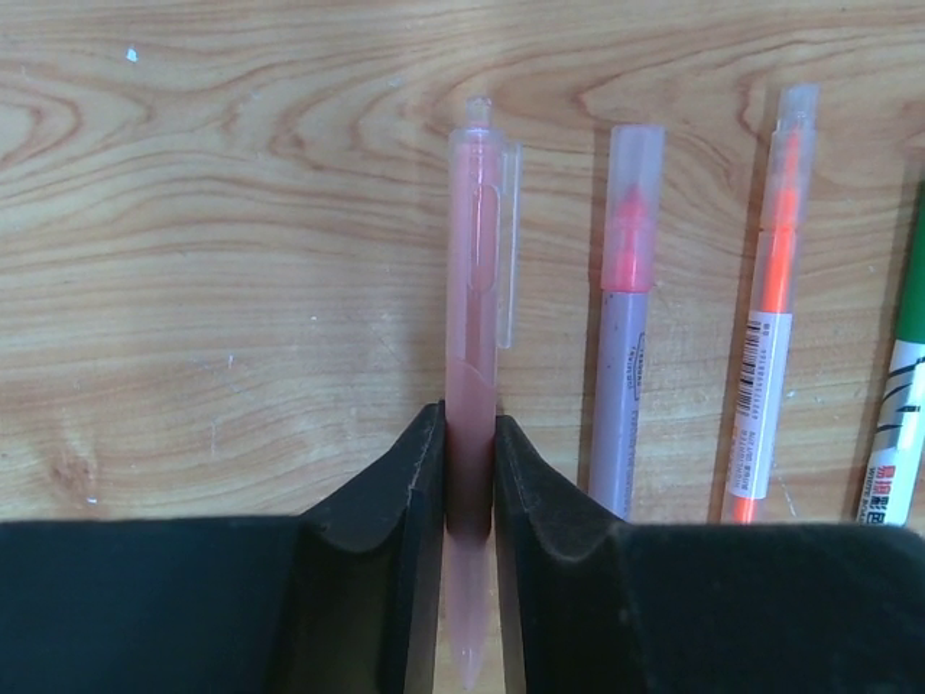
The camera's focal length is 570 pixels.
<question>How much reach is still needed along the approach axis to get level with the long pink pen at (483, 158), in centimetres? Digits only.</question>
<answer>1.7</answer>
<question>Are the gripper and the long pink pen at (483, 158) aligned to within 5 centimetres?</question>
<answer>No.</answer>
